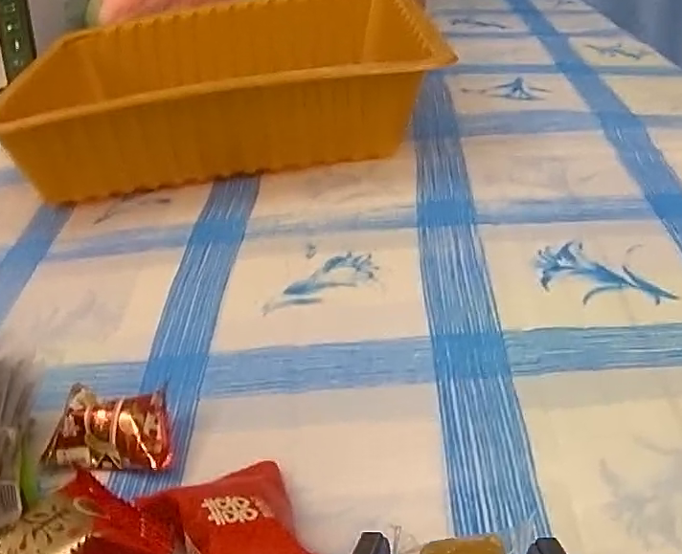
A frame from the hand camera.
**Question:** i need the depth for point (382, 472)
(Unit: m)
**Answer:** Estimated at 0.224 m.

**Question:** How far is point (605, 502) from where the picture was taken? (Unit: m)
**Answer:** The camera is 0.201 m from point (605, 502).

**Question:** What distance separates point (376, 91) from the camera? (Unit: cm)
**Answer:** Around 37.4 cm.

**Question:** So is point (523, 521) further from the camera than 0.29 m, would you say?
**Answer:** No

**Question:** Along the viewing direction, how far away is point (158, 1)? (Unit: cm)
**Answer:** The camera is 61.8 cm from point (158, 1).

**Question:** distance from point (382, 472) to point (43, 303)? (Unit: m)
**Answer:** They're about 0.202 m apart.

